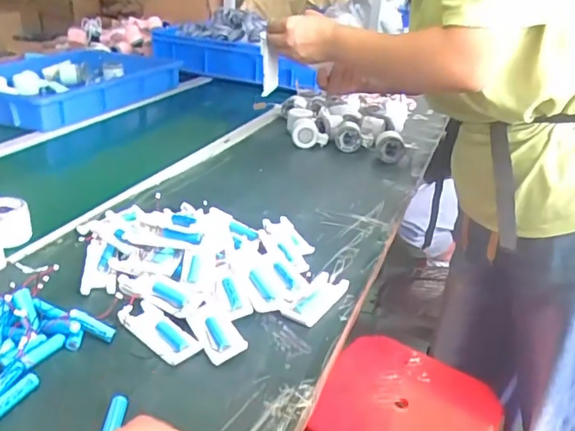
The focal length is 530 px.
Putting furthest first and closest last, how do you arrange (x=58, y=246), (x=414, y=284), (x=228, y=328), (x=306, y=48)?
1. (x=414, y=284)
2. (x=306, y=48)
3. (x=58, y=246)
4. (x=228, y=328)

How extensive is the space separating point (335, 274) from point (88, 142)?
2.452 ft

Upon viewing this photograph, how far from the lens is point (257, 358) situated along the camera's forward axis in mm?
551

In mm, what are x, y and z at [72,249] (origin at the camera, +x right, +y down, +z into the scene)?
(-283, 45, 703)

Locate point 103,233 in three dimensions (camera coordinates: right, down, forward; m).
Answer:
(-0.250, 0.024, 0.726)

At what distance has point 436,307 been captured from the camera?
1.39 m

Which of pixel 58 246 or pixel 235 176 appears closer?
pixel 58 246

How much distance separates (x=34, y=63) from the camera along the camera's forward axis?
151.7 cm

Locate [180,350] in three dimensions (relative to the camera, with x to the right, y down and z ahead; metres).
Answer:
(-0.109, 0.139, 0.549)

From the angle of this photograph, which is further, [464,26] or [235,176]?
[235,176]

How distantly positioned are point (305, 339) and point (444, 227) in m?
1.09

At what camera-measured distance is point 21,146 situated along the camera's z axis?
3.483 feet

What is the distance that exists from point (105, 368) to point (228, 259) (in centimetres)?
20.2

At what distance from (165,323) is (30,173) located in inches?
27.95

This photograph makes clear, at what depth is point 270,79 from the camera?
0.90 m

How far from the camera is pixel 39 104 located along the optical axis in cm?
109.5

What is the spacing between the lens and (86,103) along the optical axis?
122.7cm

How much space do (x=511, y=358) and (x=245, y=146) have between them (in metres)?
0.66

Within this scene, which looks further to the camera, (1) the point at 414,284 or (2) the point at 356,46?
(1) the point at 414,284

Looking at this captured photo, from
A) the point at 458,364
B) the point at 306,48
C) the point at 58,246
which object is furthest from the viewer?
the point at 458,364

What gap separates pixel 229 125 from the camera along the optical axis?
157.5 cm

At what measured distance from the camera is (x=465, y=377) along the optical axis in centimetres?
95.3

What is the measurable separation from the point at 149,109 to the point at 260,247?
0.91m
